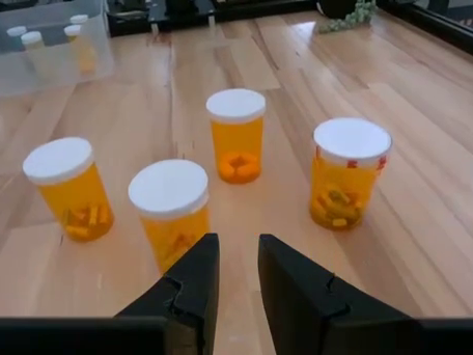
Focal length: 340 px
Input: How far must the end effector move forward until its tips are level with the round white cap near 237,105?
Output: 16.1 centimeters
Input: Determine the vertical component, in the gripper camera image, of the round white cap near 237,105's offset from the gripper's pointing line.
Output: up: 2.6 centimeters
